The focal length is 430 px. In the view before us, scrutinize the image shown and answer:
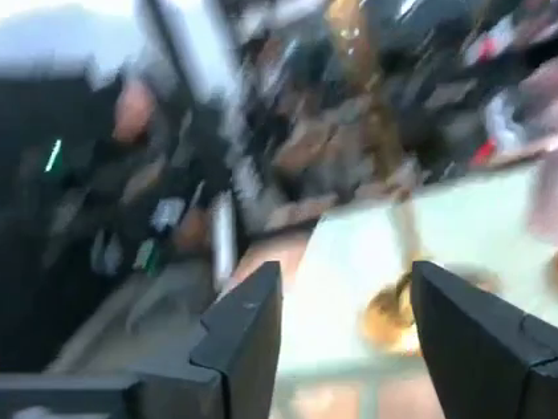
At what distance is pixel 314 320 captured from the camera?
0.807 ft

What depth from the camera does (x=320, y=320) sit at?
0.799 ft

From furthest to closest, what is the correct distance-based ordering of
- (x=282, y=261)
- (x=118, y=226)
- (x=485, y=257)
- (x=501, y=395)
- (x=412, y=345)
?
(x=118, y=226)
(x=282, y=261)
(x=485, y=257)
(x=412, y=345)
(x=501, y=395)

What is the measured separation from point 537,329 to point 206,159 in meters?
0.734

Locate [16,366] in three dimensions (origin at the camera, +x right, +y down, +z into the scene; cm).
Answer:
(-147.0, 88.5, 253.1)

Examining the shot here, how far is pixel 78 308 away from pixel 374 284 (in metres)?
3.314

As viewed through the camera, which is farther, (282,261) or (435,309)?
(282,261)

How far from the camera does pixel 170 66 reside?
0.743 metres

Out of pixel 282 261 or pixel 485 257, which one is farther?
pixel 282 261

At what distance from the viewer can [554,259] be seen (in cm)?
20.8

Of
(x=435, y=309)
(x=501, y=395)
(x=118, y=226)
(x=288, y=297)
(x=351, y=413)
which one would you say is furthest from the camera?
(x=118, y=226)

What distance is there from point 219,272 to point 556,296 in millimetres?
600

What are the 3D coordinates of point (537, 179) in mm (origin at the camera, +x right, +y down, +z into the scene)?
(157, -18, 250)

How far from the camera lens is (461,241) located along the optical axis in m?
0.271

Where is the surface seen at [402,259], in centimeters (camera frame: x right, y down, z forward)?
(8.1, 3.2, 27.7)

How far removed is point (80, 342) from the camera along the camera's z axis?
297.8 centimetres

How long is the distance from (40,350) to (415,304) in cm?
312.6

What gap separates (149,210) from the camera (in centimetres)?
89.6

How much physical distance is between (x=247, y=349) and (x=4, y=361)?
9.647ft

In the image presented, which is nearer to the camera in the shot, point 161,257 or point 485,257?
point 485,257

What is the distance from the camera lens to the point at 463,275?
0.769ft

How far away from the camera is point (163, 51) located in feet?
2.426

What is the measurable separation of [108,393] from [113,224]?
92.6 centimetres
